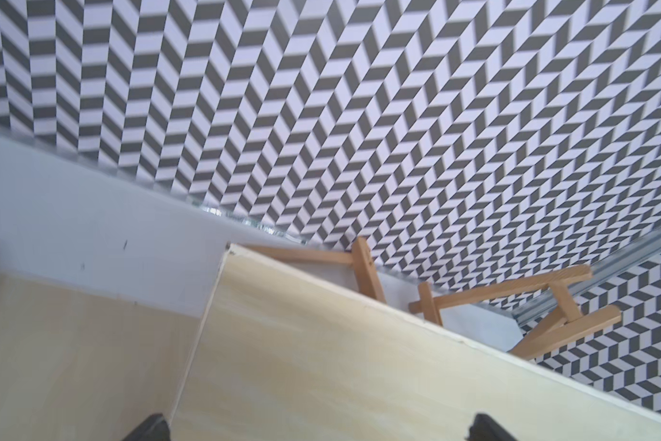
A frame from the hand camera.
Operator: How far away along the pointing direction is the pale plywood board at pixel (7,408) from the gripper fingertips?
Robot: Counting only the direction the gripper points, the pale plywood board at pixel (7,408) is ahead of the jaw tips by 11.7 centimeters.
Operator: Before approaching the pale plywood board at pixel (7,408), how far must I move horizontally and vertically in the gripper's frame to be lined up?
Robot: To center the pale plywood board at pixel (7,408) on the tool axis, the gripper moves 24.3 centimeters left and 15.8 centimeters down.
